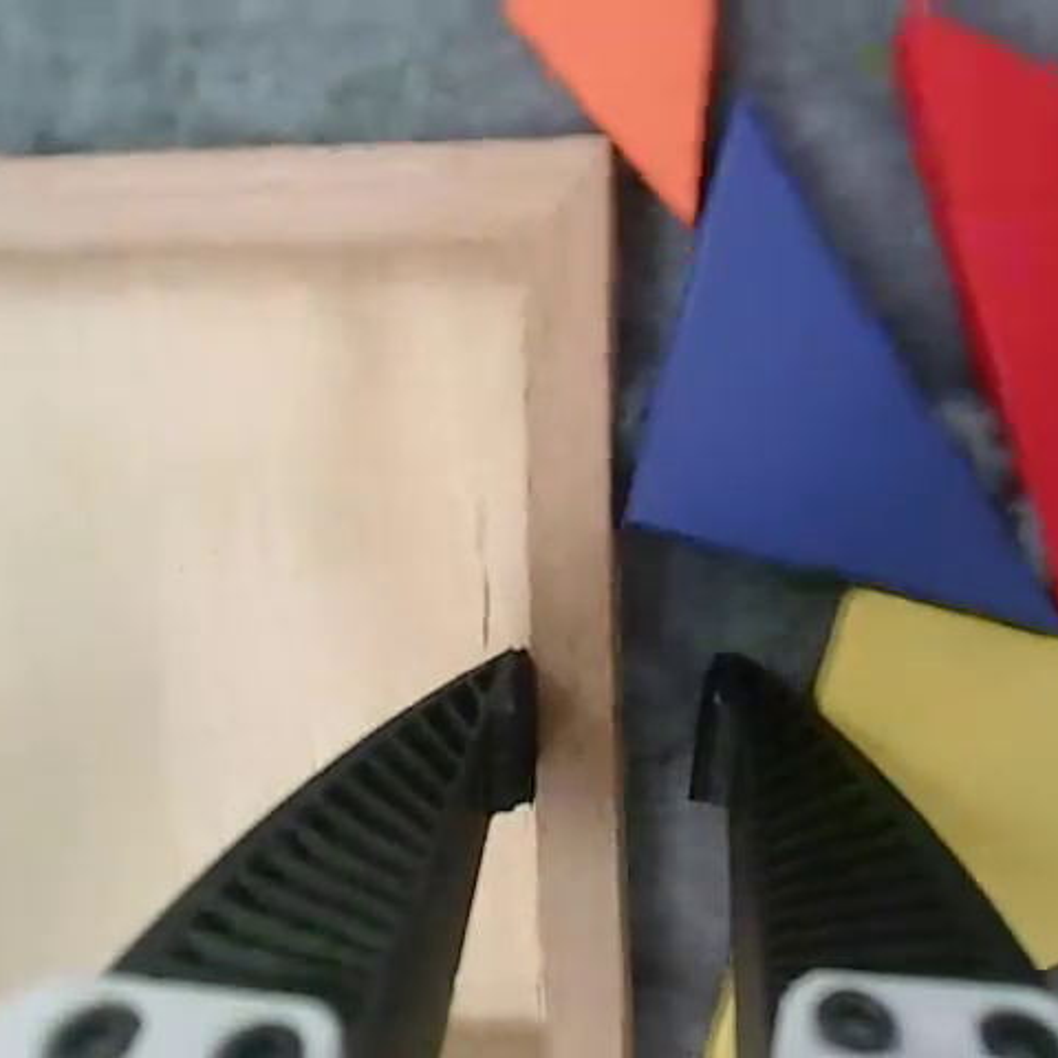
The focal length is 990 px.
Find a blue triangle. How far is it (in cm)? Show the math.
Location: (810, 422)
Edges: (645, 526), (904, 366)
Size in pixels = √((904 - 645)² + (526 - 366)²) = 304 px
Real size ≈ 3.3 cm
Distance from the camera = focal length · real size / size in pixels = 990 · 3.3 / 304 = 10.7 cm
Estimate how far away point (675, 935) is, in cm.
12.8
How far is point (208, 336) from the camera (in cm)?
12.5
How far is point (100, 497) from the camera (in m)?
0.13
